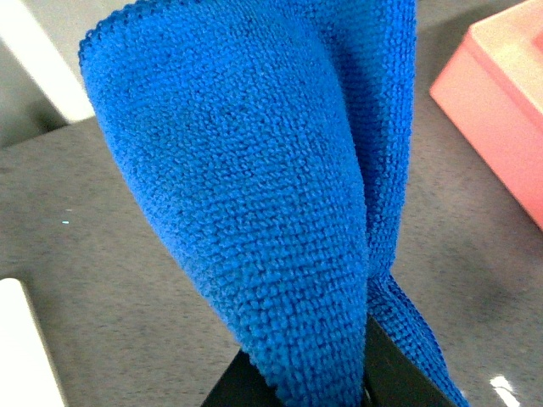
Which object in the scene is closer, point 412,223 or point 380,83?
point 380,83

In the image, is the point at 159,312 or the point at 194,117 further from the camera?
the point at 159,312

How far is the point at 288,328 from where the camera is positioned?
6.1 cm

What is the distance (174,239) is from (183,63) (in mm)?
41

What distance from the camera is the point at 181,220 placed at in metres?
0.07

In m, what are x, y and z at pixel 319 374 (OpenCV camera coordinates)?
(0.009, 0.030, 0.060)

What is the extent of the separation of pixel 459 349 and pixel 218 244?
38.3 cm

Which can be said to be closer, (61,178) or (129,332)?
(129,332)

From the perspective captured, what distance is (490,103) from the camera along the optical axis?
390 mm

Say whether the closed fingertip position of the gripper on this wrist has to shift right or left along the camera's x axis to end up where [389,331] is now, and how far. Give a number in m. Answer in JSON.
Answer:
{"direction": "right", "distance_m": 0.024}

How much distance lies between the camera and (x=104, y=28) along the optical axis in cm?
7.9

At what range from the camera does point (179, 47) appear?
78mm

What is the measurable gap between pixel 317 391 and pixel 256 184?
0.131ft

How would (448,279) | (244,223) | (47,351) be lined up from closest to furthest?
(244,223) → (47,351) → (448,279)

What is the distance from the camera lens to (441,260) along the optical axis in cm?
38.8

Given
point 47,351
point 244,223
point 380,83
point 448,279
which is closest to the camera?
point 244,223

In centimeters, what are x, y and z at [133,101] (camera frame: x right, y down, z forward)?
(-3.2, -2.5, 7.7)

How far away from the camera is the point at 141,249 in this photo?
36.2 cm

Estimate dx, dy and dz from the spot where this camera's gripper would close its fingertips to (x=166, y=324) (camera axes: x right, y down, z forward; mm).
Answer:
(-113, 95, 236)

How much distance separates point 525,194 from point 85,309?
0.51m

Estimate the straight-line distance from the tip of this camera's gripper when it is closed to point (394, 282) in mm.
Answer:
29

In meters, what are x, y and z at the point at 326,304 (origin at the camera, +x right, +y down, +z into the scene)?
(0.010, 0.018, 0.064)

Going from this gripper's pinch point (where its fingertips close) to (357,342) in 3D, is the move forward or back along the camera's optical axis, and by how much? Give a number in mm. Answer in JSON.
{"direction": "back", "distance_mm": 34}

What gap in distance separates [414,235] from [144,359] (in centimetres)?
32.0

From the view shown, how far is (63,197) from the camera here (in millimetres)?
375

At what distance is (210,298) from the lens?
6.5cm

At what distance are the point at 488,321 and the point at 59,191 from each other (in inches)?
19.54
